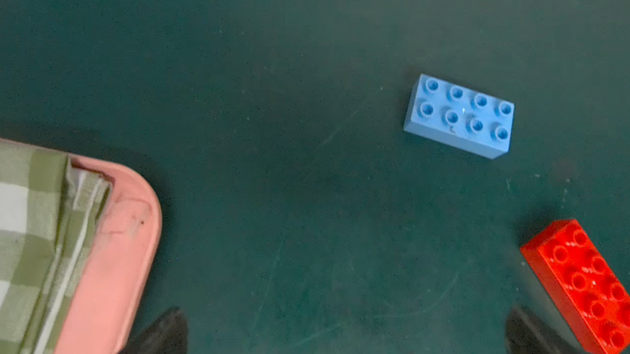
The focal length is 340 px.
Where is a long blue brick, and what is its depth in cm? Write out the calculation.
Position in the image: (456, 115)
Edges: (409, 100), (510, 133)
Apparent size = √((510 − 409)² + (133 − 100)²) = 106 px
Actual size ≈ 6.4 cm
Depth = focal length × actual size ÷ apparent size = 340 × 6.4 ÷ 106 = 20.5 cm
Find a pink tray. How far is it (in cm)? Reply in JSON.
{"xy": [106, 297], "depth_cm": 17.7}
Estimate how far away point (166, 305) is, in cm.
18.5
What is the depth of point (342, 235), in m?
0.203
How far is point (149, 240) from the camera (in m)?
0.185
